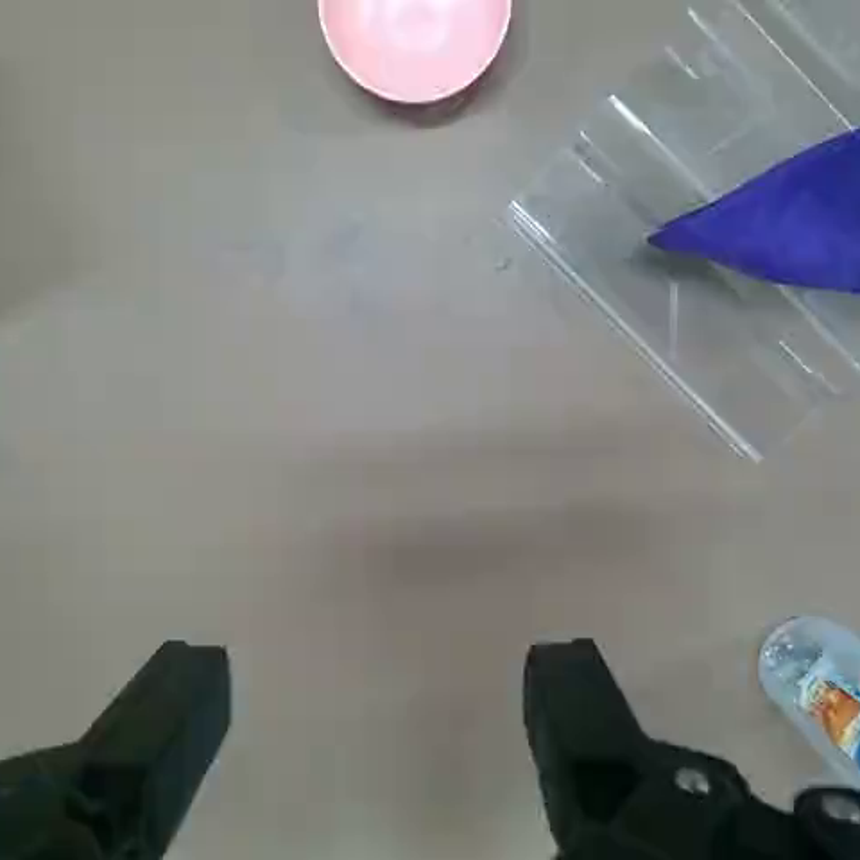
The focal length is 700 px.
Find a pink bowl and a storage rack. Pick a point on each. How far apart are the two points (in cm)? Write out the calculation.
Pink bowl: pixel (412, 34), depth: about 51.2 cm
Storage rack: pixel (670, 316), depth: about 55.8 cm
Gap in the image plane: about 28.9 cm
Depth gap = 55.8 - 51.2 = 4.6 cm
Distance = sqrt(gap in the image plane^2 + depth gap^2) = sqrt(28.9^2 + 4.6^2) = 29.3 cm
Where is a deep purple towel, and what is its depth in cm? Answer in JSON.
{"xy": [850, 206], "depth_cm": 42.4}
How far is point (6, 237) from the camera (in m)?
0.556
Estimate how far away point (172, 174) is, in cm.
54.6
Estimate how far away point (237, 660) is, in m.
0.618
